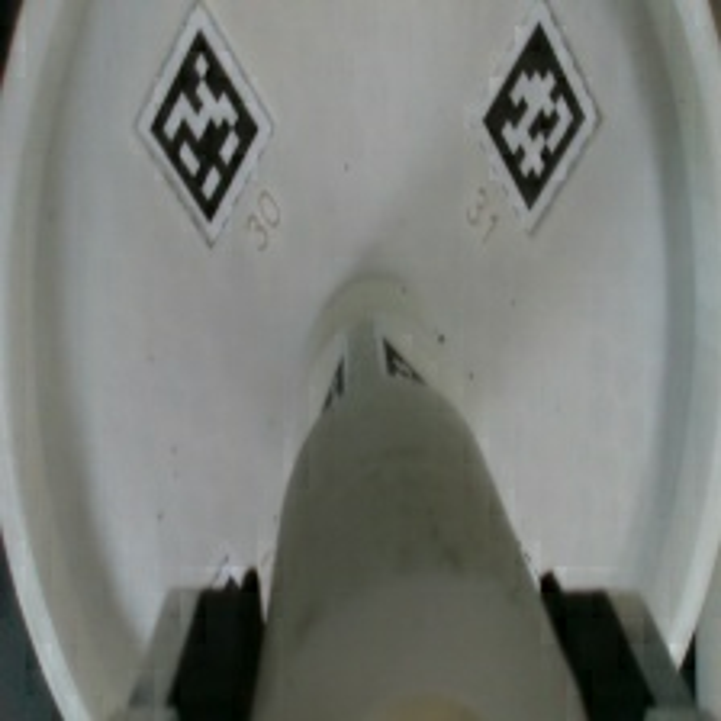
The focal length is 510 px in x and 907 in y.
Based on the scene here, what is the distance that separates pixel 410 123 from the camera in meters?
0.138

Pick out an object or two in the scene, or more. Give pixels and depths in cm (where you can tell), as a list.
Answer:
- disc (114, 387): 14.4 cm
- post (394, 484)

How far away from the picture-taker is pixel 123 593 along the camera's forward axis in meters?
0.152

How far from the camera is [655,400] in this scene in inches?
5.99

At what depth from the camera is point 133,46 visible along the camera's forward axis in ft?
0.428

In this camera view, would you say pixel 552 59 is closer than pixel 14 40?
No

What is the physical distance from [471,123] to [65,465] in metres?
0.126

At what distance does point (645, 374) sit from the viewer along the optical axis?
151 mm

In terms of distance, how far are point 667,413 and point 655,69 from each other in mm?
56

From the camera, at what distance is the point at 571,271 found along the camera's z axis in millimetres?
146

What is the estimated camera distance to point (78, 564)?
0.148m

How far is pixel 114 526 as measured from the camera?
0.490 ft

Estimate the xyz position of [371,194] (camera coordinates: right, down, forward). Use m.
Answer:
(0.002, -0.025, 0.140)

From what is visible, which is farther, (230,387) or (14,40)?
(230,387)

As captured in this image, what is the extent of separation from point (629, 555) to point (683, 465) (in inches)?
0.87

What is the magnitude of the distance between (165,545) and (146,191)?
58 millimetres

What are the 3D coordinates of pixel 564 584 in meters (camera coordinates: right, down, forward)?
(0.063, 0.041, 0.160)
